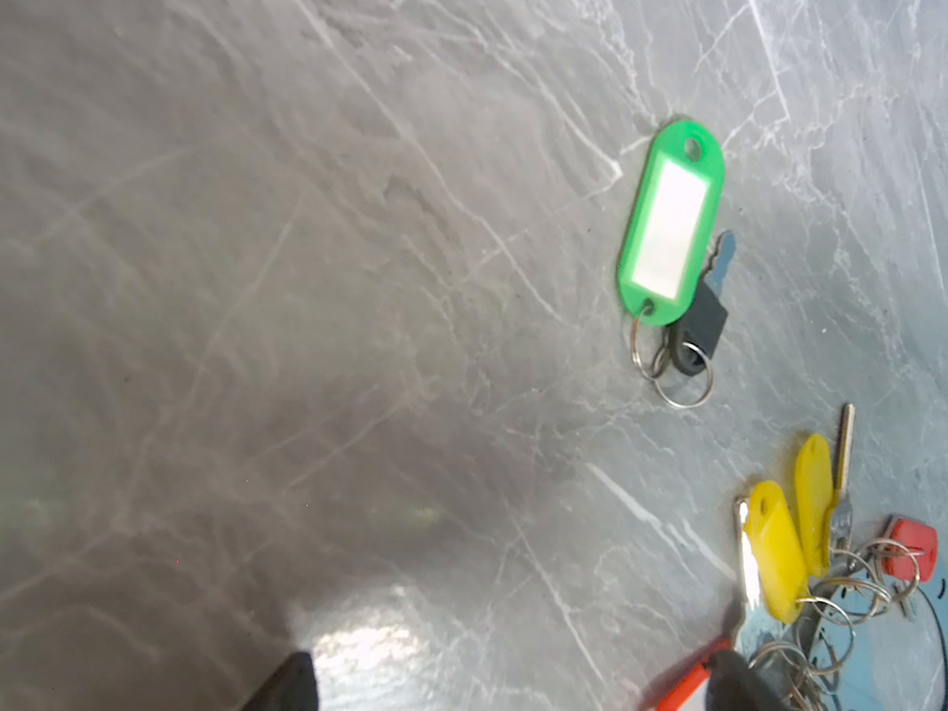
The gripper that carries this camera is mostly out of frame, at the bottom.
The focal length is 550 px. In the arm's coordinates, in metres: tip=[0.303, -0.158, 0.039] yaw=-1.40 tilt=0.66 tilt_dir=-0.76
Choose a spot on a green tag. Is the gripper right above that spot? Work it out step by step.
Green tag: pixel (684, 172)
Going straight down, the gripper lands at: (441, 613)
Offset right in the image ~ 0.065 m
Offset up in the image ~ 0.092 m
Image right, in the arm's axes = (cos(yaw), sin(yaw)) = (cos(-1.40), sin(-1.40)) = (0.170, -0.985)
Image up, in the arm's axes = (-sin(yaw), cos(yaw)) = (0.985, 0.170)
Move = offset right * image right + offset up * image up = 0.065 * (0.170, -0.985) + 0.092 * (0.985, 0.170) = (0.102, -0.048) m
New position = tip + move = (0.303, -0.158) + (0.102, -0.048) = (0.405, -0.206) m
Distance to move = sqrt(0.102**2 + (-0.048)**2) = 0.113 m
Lined up (within 0.02 m)? 0.113 >= 0.02, so no
